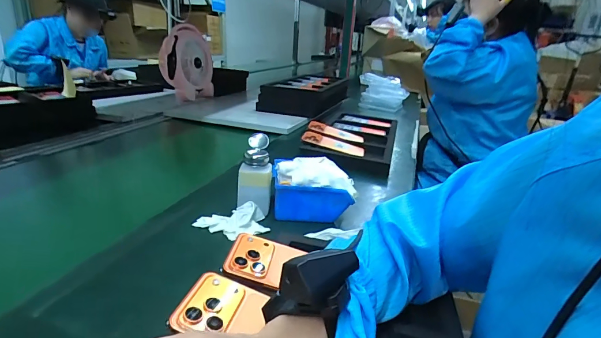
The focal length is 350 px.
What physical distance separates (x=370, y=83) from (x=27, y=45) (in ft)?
4.387

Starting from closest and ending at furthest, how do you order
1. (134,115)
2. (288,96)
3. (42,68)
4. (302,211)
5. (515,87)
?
(302,211) → (515,87) → (134,115) → (288,96) → (42,68)

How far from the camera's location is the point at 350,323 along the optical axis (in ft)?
0.914

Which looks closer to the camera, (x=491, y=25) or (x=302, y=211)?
(x=302, y=211)

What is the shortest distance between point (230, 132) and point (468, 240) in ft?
2.805

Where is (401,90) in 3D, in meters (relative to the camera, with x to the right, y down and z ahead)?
(0.414, -0.324, 1.448)

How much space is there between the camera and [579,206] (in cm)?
22.2

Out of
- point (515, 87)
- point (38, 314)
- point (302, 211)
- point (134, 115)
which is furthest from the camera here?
point (134, 115)

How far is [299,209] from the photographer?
57.0 centimetres

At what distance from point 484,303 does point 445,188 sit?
110 millimetres

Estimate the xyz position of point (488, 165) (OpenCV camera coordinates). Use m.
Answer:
(0.166, -0.003, 0.310)

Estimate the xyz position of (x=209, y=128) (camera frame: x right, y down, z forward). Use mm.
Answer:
(-274, -122, 1056)

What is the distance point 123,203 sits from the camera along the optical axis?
3.035 ft

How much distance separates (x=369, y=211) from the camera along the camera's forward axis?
813 mm

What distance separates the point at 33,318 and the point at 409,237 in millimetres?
375

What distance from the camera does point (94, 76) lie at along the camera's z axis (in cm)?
157.0

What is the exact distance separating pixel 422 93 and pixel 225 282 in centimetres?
164.7

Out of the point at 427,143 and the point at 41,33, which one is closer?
the point at 427,143

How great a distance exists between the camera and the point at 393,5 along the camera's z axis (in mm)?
2428

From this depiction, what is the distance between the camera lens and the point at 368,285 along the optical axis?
0.315 meters

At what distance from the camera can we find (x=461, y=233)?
31.1cm

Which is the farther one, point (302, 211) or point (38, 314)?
point (302, 211)

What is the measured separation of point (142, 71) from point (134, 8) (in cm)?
128.2
